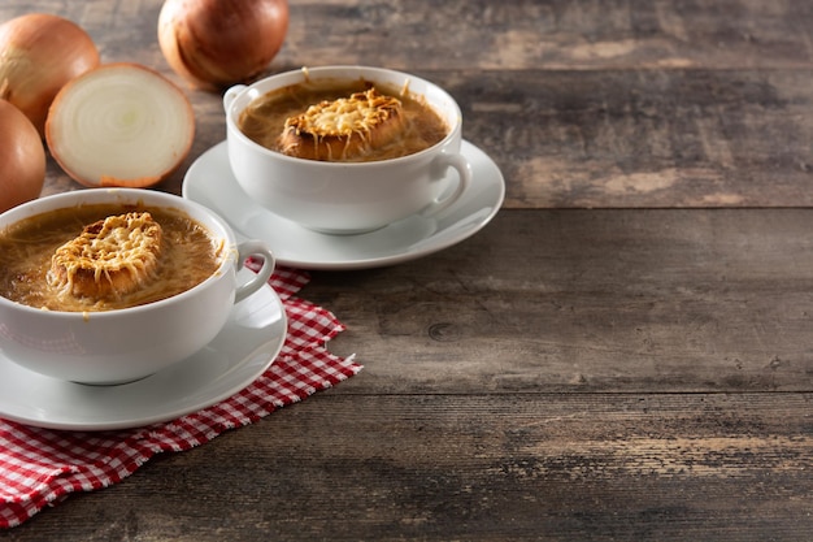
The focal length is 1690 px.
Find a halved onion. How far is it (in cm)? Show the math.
Pixel: (120, 126)
Edge pixels: (46, 130), (194, 122)
Size in pixels = sqrt((194 - 46)**2 + (130 - 122)**2) = 148 px
Actual size ~ 7.8 cm
Depth = focal length * actual size / size in pixels = 1690 * 7.8 / 148 = 89.1 cm
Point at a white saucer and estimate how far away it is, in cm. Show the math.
Pixel: (347, 247)
Edge pixels: (183, 195), (485, 224)
Size in pixels = sqrt((485 - 183)**2 + (224 - 195)**2) = 303 px
Actual size ~ 15.2 cm
Depth = focal length * actual size / size in pixels = 1690 * 15.2 / 303 = 84.8 cm
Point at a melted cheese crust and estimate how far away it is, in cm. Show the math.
Pixel: (343, 126)
Edge pixels: (281, 142), (401, 112)
Size in pixels = sqrt((401 - 281)**2 + (142 - 112)**2) = 124 px
Actual size ~ 6.1 cm
Depth = focal length * actual size / size in pixels = 1690 * 6.1 / 124 = 83.1 cm
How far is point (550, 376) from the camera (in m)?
0.758
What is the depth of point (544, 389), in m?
0.751
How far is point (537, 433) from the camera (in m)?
0.724
